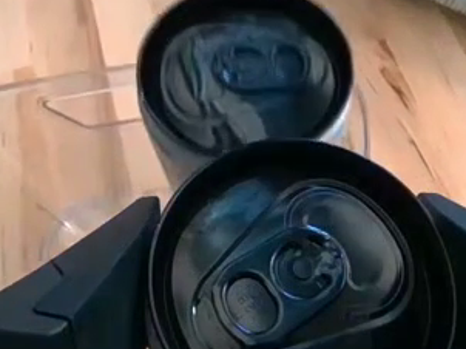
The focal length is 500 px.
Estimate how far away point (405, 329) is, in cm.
8.7
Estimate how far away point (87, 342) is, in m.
0.068
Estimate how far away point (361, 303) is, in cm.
8.8
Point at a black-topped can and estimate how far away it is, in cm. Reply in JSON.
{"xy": [301, 292], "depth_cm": 8.9}
